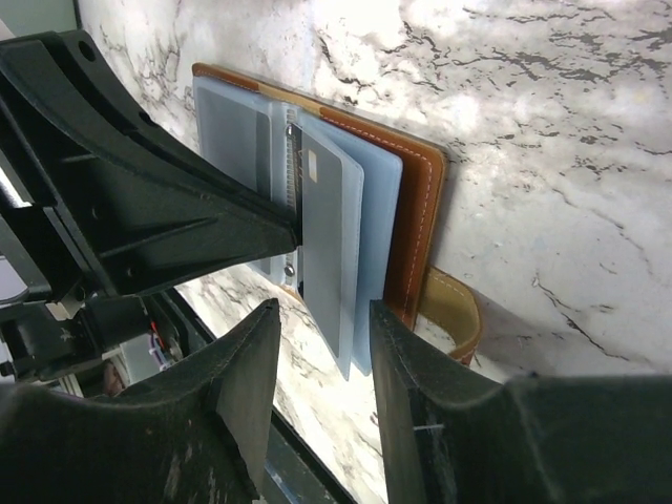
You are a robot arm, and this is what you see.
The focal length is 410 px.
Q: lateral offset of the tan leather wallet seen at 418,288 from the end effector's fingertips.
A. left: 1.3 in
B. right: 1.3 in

B.

